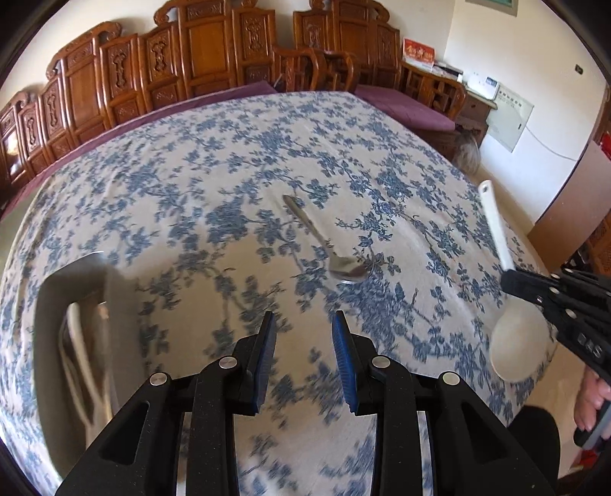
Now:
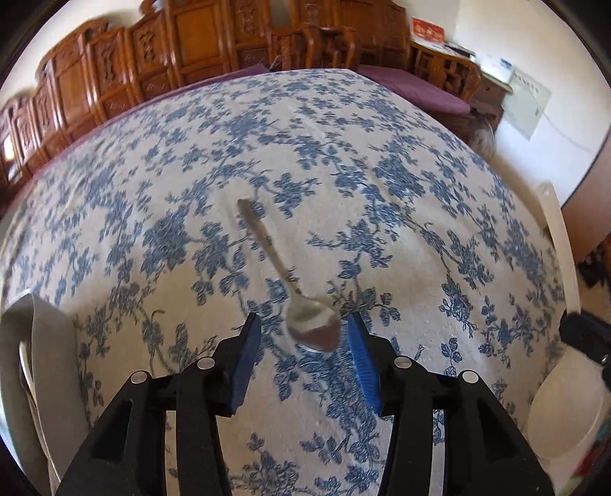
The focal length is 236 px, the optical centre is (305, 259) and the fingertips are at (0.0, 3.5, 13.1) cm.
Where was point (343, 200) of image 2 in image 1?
[357, 199]
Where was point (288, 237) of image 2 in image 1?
[323, 221]
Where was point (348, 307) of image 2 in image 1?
[367, 263]
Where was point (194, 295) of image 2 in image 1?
[259, 256]
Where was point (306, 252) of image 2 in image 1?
[336, 230]
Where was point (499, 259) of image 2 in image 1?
[469, 240]
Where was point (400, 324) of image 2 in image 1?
[401, 275]
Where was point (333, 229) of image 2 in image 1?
[352, 217]
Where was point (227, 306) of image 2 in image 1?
[286, 263]
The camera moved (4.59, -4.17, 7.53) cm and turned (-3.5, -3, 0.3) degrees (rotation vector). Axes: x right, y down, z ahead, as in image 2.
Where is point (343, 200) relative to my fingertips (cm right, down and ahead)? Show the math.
Same point in image 1: (357, 199)
Lens distortion: small
Without the rotation = (357, 199) rotated by (3.5, 3, -0.3) degrees = (371, 182)
Disparity in x = 371 − 343 = 28 px
Pixels from centre = 371 − 305 = 66 px
Depth = (focal length × move right − pixels from centre × move ahead) / disparity = (236 × 4.59 − 66 × 7.53) / 28 = (1083.24 − 496.98) / 28 = 586.26 / 28 = 20.9 cm
Right of the camera ≈ 3.5 cm
Down from the camera ≈ -5.4 cm
Offset = (right, down, depth) − fingertips = (3.5, -5.4, 20.9) − (0.0, 3.5, 13.1) = (3.5, -8.9, 7.8) cm
Between the fingers? no
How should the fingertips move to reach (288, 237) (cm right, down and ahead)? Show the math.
Same point in image 1: (323, 221)
Lens distortion: small
Without the rotation = (323, 221) rotated by (3.5, 3, -0.3) degrees = (336, 206)
Disparity in x = 336 − 288 = 48 px
Pixels from centre = 336 − 305 = 31 px
Depth = (focal length × move right − pixels from centre × move ahead) / disparity = (236 × 4.59 − 31 × 7.53) / 48 = (1083.24 − 233.43) / 48 = 849.81 / 48 = 17.7 cm
Right of the camera = (x − centre x) × depth / focal length = (288 − 305) × 17.7 / 236 = -1.3 cm
Down from the camera = (y − centre y) × depth / focal length = (237 − 259) × 17.7 / 236 = -1.6 cm
Offset = (right, down, depth) − fingertips = (-1.3, -1.6, 17.7) − (0.0, 3.5, 13.1) = (-1.3, -5.1, 4.6) cm
Between the fingers? no
